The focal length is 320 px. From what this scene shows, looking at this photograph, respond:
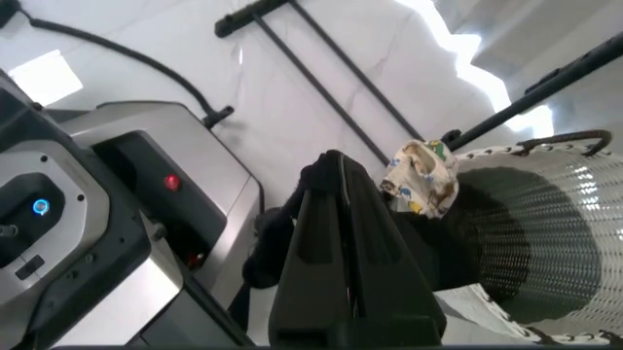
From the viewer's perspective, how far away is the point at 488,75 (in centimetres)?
107.0

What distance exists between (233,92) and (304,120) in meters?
0.225

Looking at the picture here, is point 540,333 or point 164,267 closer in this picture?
point 164,267

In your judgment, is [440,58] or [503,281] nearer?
[503,281]

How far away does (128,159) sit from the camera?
1.963 ft

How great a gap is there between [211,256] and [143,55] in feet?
2.184

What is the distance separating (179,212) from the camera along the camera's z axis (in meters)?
0.586

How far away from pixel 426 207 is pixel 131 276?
1.245 ft

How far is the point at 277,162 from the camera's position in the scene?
904 mm

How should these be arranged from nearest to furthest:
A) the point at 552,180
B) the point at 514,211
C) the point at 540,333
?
the point at 540,333
the point at 552,180
the point at 514,211

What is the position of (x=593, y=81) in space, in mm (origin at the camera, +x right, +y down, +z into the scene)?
(812, -266, 878)

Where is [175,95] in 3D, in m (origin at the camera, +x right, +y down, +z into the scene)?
(-0.375, -0.225, 0.893)

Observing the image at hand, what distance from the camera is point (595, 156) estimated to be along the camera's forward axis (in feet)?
1.739

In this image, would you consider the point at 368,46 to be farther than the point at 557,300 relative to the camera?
Yes

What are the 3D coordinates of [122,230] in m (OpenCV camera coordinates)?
(-0.209, 0.063, 0.353)

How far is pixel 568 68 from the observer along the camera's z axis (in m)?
0.489

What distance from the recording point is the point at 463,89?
3.449 ft

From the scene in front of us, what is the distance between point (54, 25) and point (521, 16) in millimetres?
1344

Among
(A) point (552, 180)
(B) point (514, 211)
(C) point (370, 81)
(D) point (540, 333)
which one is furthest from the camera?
(C) point (370, 81)

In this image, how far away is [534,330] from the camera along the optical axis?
44.2cm

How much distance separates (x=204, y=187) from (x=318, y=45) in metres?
0.659

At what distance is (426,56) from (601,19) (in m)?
0.440

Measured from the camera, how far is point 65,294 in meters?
0.337
